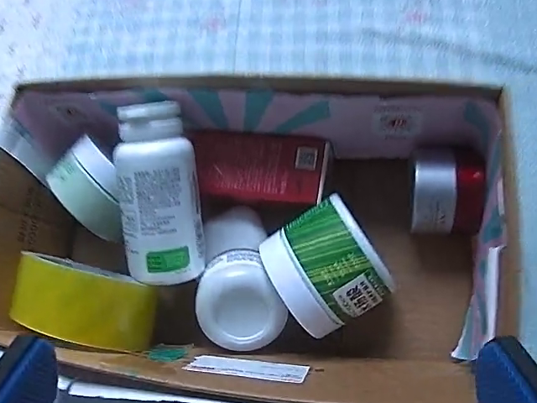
### How wide does the hand have to open to take the white bottle at <156, 159>? No need to be exact.
0.05 m.

### How long is the white bottle at <156, 159> at its longest point? No need to be exact.
0.11 m.

### I want to know how far the white bottle at <156, 159> is from the camera. No need to be exact.
0.28 m.

